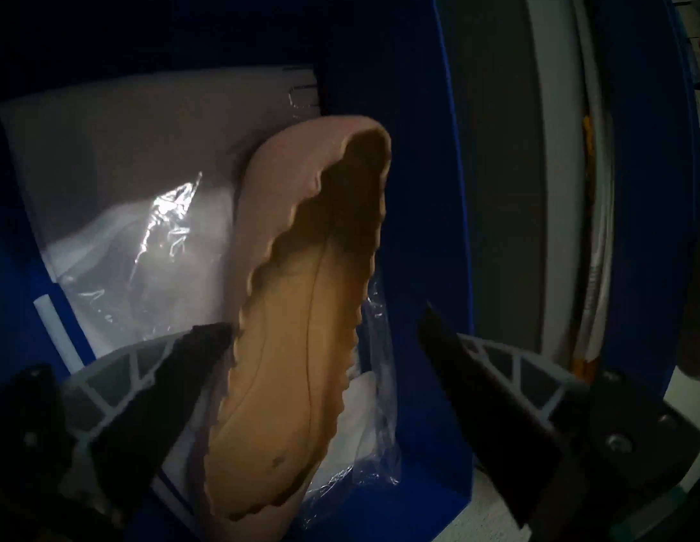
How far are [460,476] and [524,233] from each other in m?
0.162

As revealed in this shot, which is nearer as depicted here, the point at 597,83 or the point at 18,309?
the point at 18,309

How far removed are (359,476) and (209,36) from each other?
0.931ft

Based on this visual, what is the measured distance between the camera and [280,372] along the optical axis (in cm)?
15.1

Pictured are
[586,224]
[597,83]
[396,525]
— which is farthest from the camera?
[396,525]

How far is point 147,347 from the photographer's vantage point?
0.267 feet

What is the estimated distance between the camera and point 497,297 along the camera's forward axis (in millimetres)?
149

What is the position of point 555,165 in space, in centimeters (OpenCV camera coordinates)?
(8.0, -4.0, 11.5)

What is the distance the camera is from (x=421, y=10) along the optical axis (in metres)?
0.102

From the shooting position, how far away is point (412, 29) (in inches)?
4.25

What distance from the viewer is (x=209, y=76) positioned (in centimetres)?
12.3

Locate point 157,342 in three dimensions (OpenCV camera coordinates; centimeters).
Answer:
(-5.6, 2.1, 8.5)

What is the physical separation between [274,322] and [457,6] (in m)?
0.155

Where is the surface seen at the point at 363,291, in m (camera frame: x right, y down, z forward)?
(0.007, 0.010, 0.156)

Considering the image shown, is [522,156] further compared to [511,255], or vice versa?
[511,255]

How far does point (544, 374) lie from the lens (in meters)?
0.080

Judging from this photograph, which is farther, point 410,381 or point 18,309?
point 410,381

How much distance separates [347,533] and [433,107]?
0.812 ft

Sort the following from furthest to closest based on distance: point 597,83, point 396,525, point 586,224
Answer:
1. point 396,525
2. point 586,224
3. point 597,83

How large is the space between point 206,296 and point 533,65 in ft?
0.528

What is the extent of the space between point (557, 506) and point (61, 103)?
0.193 metres

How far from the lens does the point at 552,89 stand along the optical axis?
0.106 meters

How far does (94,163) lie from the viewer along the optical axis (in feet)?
0.344
